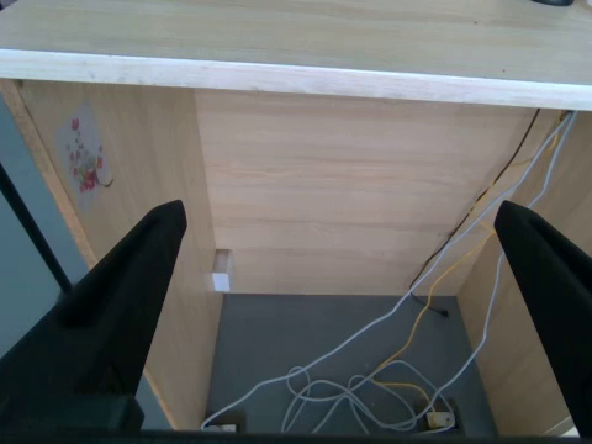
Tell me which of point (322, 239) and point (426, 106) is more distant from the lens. point (322, 239)
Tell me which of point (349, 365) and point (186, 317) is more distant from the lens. point (349, 365)
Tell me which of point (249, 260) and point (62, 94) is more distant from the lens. point (249, 260)
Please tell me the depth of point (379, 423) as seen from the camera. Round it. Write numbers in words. one hundred four centimetres
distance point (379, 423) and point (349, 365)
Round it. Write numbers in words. sixteen centimetres
